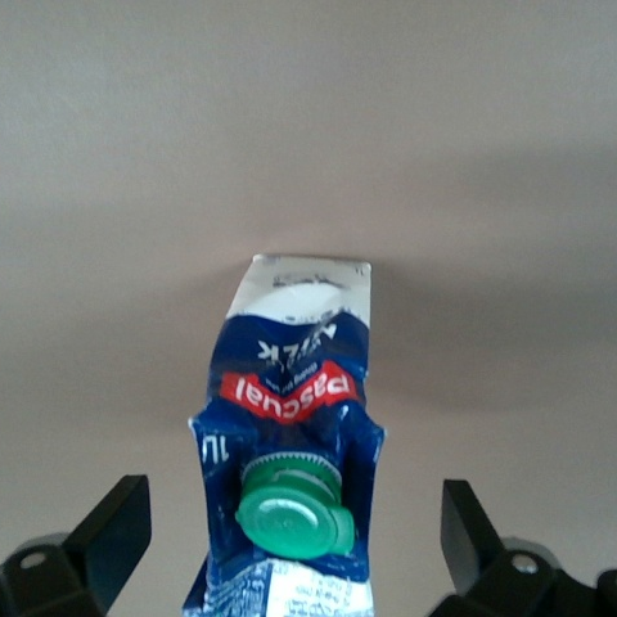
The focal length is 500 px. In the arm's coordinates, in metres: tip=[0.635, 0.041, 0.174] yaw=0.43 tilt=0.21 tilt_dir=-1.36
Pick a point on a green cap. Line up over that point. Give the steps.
Green cap: at (292, 514)
Where the gripper would land: (300, 491)
Gap right in the image ≈ 0.001 m
Gap up in the image ≈ 0.013 m, ignoring height (the point only appears below the landing spot because of the viewpoint)
Image right, in the arm's axes = (cos(yaw), sin(yaw)) = (cos(0.43), sin(0.43)) = (0.909, 0.417)
Image up, in the arm's axes = (-sin(yaw), cos(yaw)) = (-0.417, 0.909)
Move = gap right × image right + gap up × image up = 0.001 × (0.909, 0.417) + 0.013 × (-0.417, 0.909) = (-0.005, 0.012) m
Goal = tip + move = (0.635, 0.041) + (-0.005, 0.012) = (0.630, 0.053) m
Length of the move = √((-0.005)² + 0.012²) = 0.013 m
Lined up before the move (within 0.02 m)? 0.013 < 0.02, so yes
